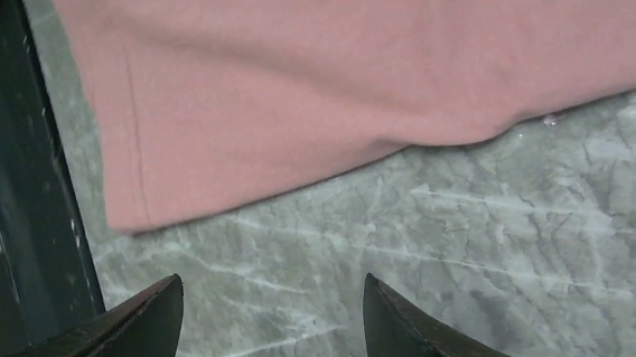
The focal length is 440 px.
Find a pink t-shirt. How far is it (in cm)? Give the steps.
Pixel: (244, 84)
Opposite edges: (87, 99), (594, 99)
Size in pixels = 594 − 87 = 507 px
Physical size ≈ 25.0 cm
Depth = focal length × physical size ÷ size in pixels = 440 × 25.0 ÷ 507 = 21.7 cm
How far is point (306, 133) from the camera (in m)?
0.209
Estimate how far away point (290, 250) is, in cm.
22.2
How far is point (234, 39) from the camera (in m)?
0.217
